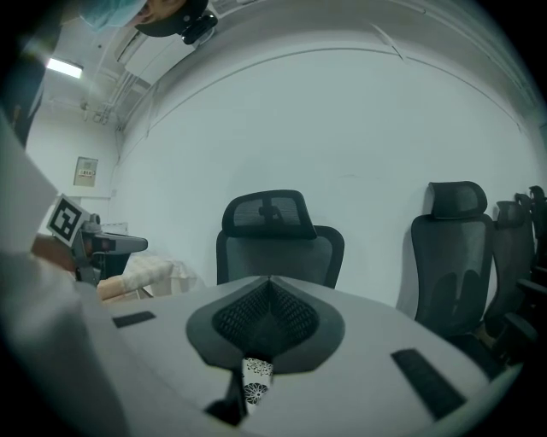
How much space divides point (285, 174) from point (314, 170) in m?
0.124

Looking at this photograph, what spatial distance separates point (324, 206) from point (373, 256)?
0.986 feet

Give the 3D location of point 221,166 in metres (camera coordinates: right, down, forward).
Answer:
(-0.282, -0.273, 0.669)

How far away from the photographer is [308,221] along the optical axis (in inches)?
14.60

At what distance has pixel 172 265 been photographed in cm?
65.0

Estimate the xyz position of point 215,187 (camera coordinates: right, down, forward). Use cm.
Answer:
(-31.6, -15.9, 68.1)

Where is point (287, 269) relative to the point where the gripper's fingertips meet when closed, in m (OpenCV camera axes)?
(0.061, 0.138, 0.333)

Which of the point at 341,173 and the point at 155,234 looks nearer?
the point at 341,173

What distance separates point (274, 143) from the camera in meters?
0.573

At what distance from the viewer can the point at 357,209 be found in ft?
1.536

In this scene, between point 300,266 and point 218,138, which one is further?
point 218,138

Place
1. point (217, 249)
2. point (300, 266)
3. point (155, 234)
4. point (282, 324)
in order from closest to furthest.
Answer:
point (282, 324) → point (300, 266) → point (217, 249) → point (155, 234)

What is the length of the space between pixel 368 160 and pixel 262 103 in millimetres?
624

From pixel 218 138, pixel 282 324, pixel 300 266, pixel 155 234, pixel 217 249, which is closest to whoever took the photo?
pixel 282 324

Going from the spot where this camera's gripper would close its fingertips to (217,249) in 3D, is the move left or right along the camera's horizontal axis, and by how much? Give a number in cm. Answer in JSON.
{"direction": "left", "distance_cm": 24.5}

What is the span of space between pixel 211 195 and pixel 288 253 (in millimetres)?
531

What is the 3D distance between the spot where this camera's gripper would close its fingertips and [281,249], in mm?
370

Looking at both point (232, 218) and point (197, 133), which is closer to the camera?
point (232, 218)

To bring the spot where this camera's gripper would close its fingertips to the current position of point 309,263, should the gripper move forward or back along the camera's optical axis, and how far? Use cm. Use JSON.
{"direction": "forward", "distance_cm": 31.4}

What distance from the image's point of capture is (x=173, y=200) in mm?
820

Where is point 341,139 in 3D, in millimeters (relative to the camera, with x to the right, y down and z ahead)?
(301, -334, 479)

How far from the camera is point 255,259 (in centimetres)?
49.2

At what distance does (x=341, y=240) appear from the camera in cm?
39.2

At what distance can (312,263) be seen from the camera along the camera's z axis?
41.7 cm

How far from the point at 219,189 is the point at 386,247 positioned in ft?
2.791

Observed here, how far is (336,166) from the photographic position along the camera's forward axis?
1.612ft

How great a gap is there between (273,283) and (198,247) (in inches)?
31.37
